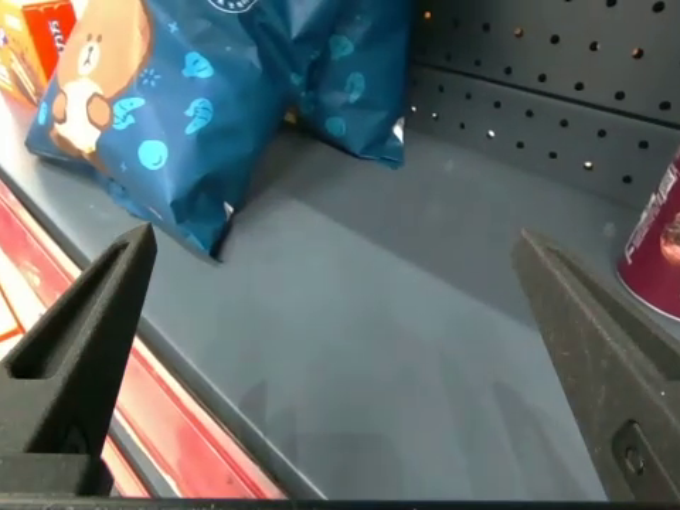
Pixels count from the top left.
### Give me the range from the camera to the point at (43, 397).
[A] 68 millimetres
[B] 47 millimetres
[A] 68 millimetres

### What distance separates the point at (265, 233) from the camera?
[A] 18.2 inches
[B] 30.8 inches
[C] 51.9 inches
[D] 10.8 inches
[D] 10.8 inches

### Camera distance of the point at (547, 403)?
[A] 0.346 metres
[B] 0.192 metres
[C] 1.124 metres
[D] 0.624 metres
[B] 0.192 metres

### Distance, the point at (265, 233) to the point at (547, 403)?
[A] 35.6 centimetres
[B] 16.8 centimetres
[B] 16.8 centimetres

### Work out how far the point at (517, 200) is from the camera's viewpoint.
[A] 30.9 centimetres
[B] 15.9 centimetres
[A] 30.9 centimetres

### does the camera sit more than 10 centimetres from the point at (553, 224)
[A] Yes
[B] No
[A] Yes

